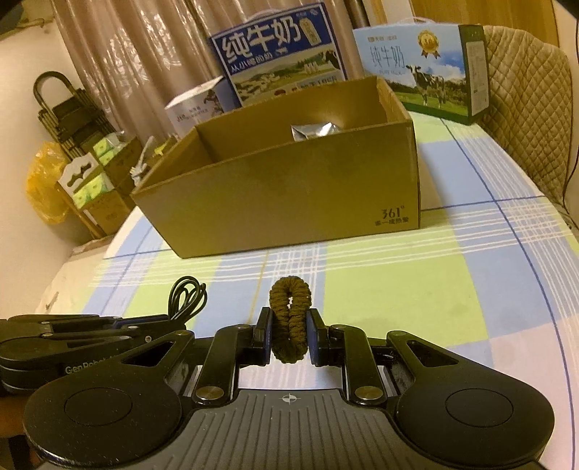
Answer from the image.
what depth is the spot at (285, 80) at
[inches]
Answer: ~17.4 inches
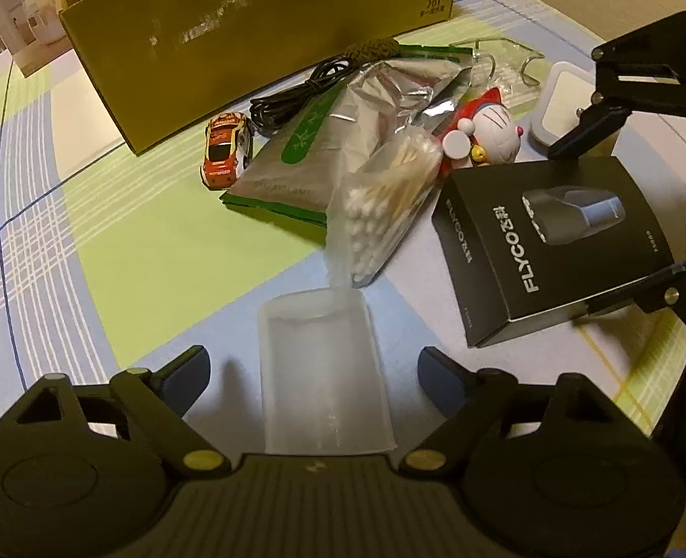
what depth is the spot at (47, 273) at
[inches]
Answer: ~7.8 inches
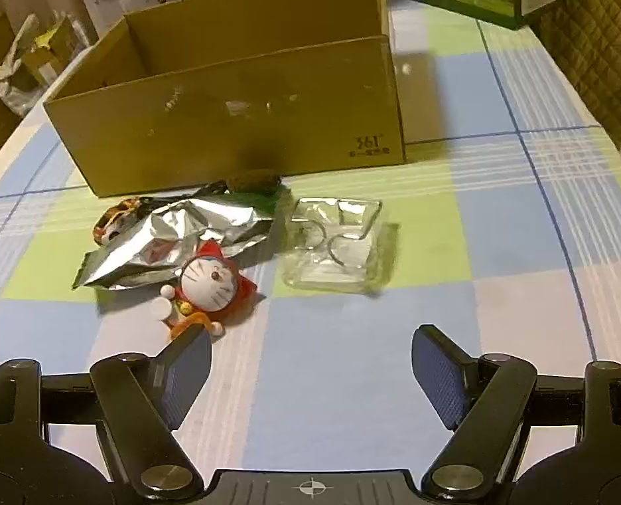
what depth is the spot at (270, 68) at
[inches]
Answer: ~14.9 inches
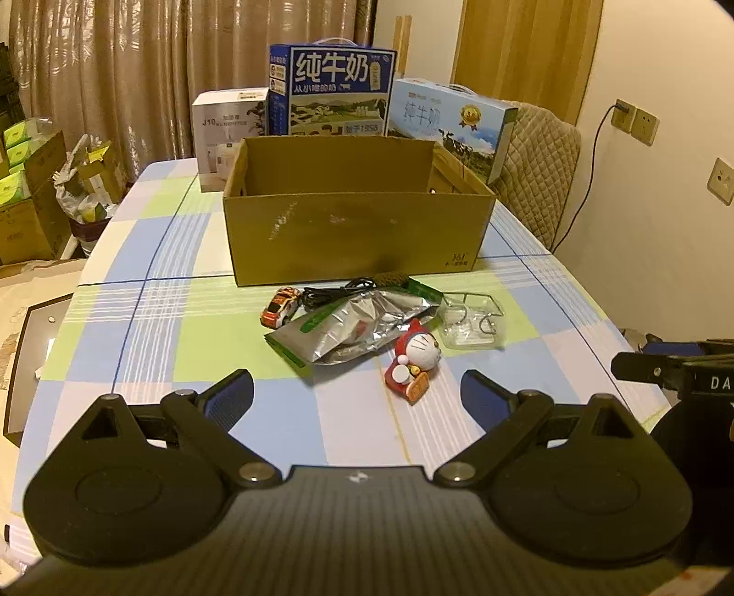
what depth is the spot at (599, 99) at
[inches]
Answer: ~29.7 inches
